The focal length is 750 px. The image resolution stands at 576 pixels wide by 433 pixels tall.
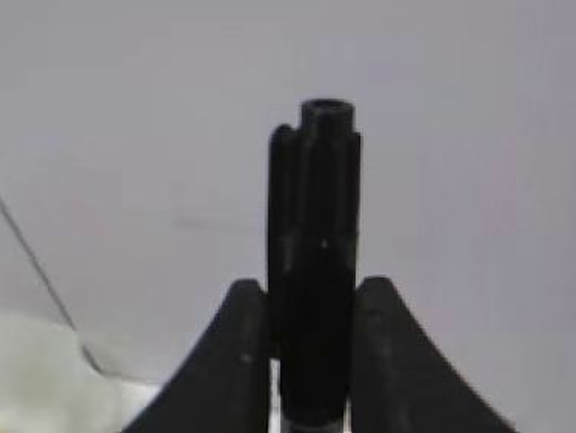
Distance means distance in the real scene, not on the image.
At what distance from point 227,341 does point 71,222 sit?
366 mm

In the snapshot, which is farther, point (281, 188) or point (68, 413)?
point (68, 413)

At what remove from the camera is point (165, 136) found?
0.363 m

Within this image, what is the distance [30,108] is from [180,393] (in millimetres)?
327

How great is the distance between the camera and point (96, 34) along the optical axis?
13.05 inches

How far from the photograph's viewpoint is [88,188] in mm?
415

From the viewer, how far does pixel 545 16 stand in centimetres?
25.2

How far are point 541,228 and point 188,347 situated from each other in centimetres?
25.7

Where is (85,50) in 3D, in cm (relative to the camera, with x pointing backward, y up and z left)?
(-34.1, 7.5, 9.0)

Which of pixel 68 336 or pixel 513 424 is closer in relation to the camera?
pixel 513 424

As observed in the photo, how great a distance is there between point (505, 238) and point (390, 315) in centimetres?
24.0

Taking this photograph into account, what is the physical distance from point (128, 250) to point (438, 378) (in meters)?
0.372

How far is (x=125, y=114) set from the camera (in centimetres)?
36.2

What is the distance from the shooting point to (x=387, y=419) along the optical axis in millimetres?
84

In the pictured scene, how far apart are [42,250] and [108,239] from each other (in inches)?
2.33

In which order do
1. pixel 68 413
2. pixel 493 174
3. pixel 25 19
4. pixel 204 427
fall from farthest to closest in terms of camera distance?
pixel 68 413 → pixel 25 19 → pixel 493 174 → pixel 204 427

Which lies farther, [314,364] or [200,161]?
[200,161]

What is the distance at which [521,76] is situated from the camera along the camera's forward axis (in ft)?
0.892

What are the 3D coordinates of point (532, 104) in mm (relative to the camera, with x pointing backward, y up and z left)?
(-278, 42, -91)

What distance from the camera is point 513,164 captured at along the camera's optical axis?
0.301 metres

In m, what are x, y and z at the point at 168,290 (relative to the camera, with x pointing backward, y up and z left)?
(-0.460, -0.044, 0.071)

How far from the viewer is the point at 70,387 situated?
20.63 inches

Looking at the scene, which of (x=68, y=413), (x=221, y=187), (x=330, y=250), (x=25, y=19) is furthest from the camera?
(x=68, y=413)
